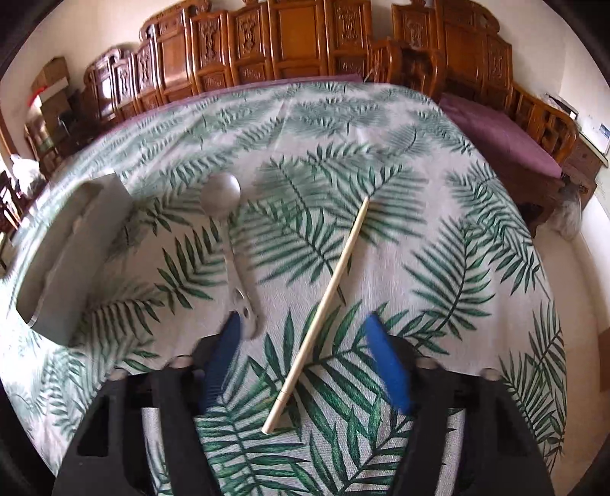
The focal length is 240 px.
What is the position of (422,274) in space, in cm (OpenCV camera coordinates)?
(8.6, 1.2, 15.5)

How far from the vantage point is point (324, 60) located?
806 mm

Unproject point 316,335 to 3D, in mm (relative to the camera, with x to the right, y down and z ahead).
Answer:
(8, 47, 138)

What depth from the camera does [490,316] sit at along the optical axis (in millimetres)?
128

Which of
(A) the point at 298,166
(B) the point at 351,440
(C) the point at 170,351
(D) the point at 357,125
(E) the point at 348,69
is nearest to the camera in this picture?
(B) the point at 351,440

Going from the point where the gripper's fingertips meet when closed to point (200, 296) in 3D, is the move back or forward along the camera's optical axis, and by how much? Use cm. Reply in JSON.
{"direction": "forward", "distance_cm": 3.0}

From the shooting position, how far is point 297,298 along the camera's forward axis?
15.4cm

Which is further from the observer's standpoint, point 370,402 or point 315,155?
point 315,155

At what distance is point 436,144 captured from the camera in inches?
10.23

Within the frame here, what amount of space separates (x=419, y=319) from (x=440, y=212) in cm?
10.9

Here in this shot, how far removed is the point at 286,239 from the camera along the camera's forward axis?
0.182 metres

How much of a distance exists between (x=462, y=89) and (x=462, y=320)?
4.117 ft

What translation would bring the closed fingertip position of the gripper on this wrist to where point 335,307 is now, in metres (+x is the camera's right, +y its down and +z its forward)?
(0.020, -0.005, 0.019)

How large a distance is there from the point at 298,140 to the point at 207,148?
5.23 inches

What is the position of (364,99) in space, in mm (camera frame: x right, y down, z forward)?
(118, -305, 367)

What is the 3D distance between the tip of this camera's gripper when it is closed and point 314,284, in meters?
0.035

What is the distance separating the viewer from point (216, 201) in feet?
0.690

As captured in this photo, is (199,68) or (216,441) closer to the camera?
(216,441)

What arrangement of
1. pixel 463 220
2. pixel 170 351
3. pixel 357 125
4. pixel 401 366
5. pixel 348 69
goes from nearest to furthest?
pixel 401 366 < pixel 170 351 < pixel 463 220 < pixel 357 125 < pixel 348 69

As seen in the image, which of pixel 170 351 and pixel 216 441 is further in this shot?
pixel 170 351

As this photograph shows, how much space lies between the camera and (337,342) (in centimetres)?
13.5

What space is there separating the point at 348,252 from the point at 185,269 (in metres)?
0.130

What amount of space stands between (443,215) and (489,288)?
7.9 cm

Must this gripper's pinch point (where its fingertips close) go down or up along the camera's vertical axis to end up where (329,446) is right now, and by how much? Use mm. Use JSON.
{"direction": "down", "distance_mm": 68}

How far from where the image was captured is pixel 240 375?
0.127m

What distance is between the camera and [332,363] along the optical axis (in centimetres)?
12.8
